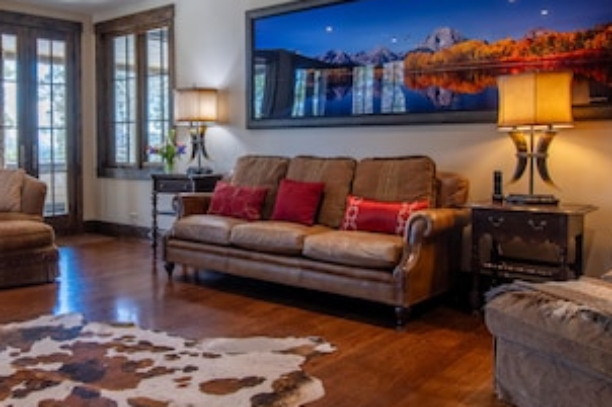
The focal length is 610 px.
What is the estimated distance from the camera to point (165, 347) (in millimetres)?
3248

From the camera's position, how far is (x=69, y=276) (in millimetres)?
4819

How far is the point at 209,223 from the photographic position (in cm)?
466

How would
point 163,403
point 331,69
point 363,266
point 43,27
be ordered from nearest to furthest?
point 163,403 < point 363,266 < point 331,69 < point 43,27

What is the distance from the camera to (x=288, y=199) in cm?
470

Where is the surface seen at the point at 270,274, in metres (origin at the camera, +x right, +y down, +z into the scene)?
(-0.27, 0.49, 4.32)

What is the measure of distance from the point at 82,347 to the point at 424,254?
2.11 m

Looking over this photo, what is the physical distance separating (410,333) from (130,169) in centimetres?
402

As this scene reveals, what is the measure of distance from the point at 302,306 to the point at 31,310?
1820mm

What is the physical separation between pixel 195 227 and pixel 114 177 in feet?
8.37

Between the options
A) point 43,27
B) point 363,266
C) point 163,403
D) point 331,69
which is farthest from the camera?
point 43,27

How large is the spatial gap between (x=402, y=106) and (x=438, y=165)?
51 cm

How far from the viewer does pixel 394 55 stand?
15.7ft

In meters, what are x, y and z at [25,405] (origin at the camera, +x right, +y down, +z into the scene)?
(-1.17, 0.85, 2.43)

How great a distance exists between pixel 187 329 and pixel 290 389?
101 cm

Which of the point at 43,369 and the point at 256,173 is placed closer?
the point at 43,369

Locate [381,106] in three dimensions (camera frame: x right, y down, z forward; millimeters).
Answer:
(556, -768, 4883)

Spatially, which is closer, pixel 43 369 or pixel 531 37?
pixel 43 369

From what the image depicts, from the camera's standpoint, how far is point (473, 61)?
447cm

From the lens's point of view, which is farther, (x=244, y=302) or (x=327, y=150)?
(x=327, y=150)

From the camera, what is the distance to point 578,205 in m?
4.16

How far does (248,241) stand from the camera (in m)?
4.42

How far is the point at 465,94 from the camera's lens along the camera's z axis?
4.53m
